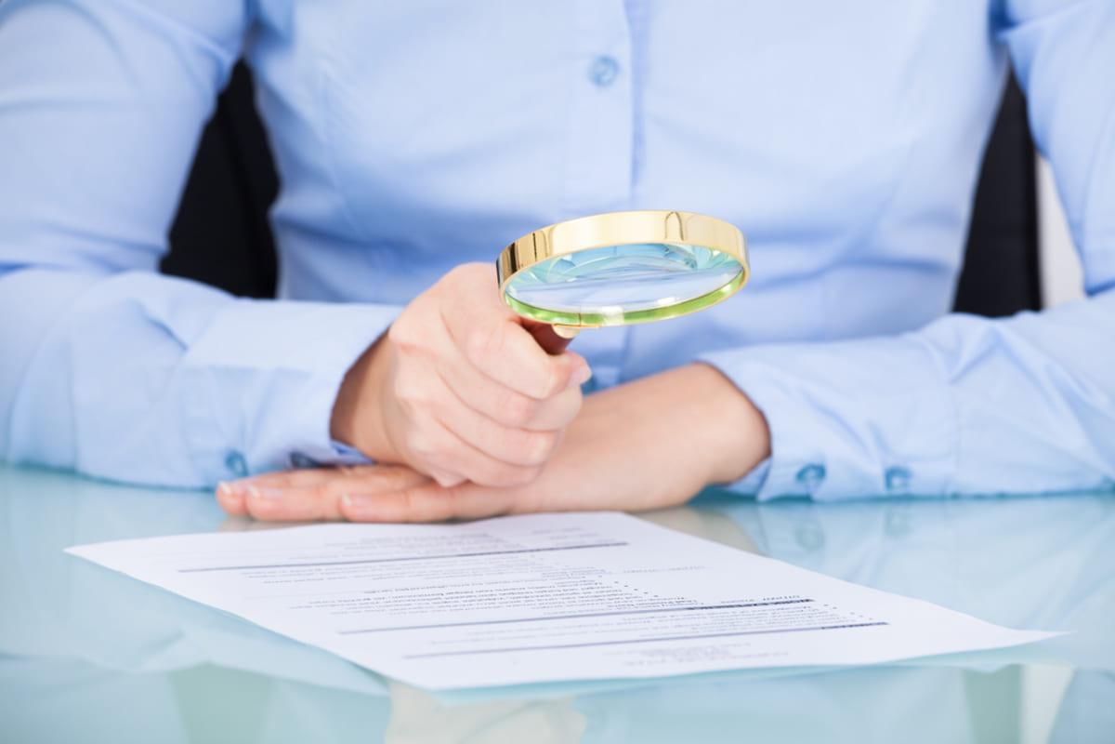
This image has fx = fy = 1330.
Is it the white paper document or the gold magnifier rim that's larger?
The white paper document
